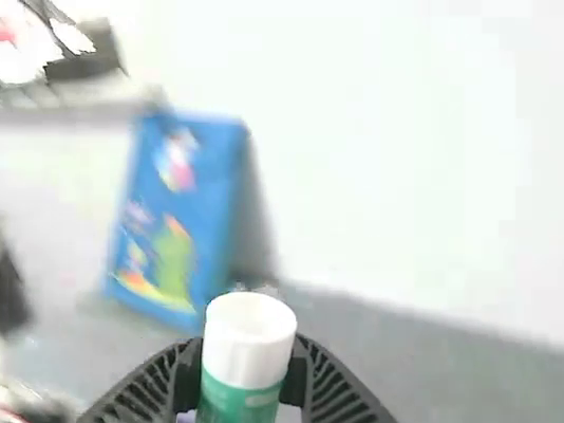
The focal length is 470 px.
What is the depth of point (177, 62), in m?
0.602
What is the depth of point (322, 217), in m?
0.587
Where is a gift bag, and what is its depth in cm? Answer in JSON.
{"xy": [169, 264], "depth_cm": 63.0}
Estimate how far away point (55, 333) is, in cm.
66.1
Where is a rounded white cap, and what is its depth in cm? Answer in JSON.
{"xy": [256, 364], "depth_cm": 10.1}
